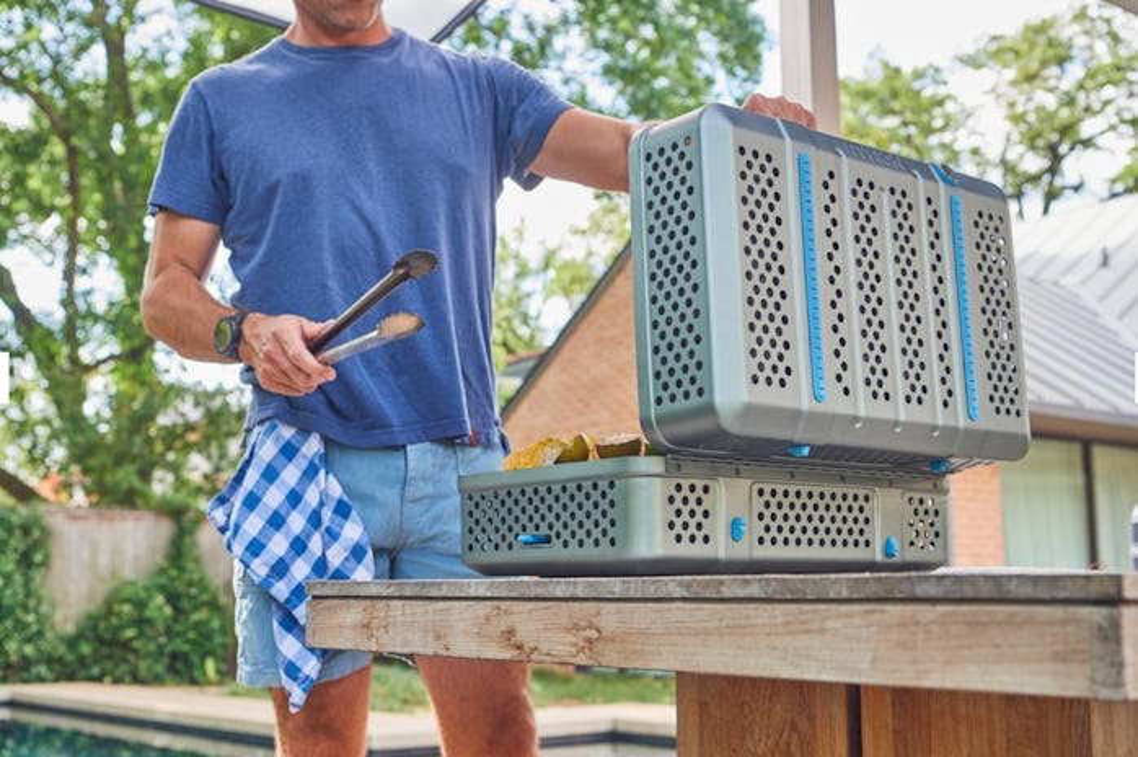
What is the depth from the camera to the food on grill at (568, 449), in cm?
103.4
